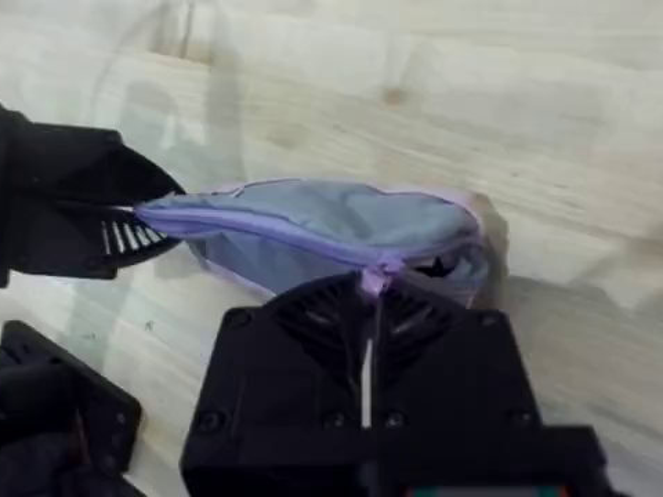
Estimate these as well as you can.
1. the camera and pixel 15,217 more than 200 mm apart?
yes
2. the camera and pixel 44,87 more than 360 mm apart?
yes
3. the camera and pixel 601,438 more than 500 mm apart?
no
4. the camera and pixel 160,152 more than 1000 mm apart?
no
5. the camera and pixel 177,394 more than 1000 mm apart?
no
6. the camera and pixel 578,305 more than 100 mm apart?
yes
